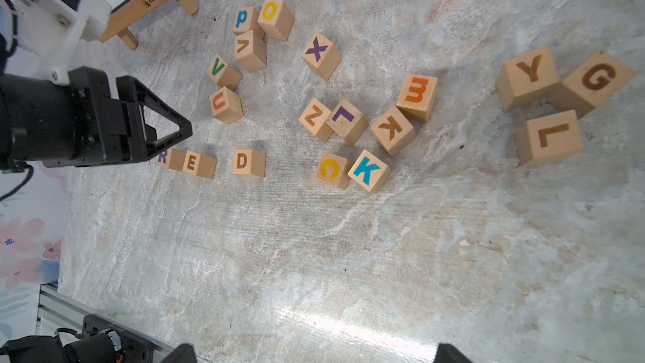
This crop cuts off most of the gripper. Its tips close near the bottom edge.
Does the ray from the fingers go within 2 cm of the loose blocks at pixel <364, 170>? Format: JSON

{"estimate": false}

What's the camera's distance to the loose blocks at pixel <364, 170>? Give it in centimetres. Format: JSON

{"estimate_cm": 25.2}

